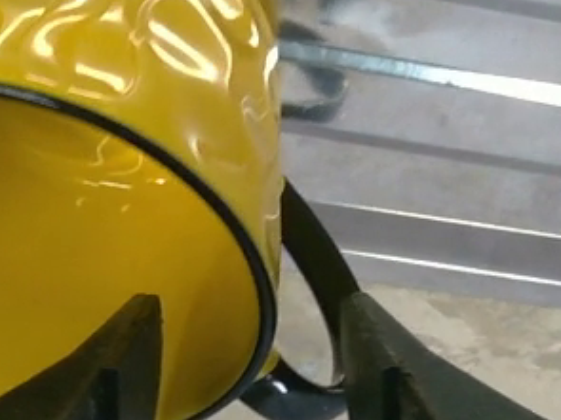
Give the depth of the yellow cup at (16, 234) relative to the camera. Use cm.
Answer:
About 16.2 centimetres from the camera.
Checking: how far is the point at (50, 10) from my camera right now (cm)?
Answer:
Maybe 11.0 centimetres.
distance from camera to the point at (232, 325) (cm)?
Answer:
That's 13.4 centimetres.
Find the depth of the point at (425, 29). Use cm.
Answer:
Around 18.4 centimetres.
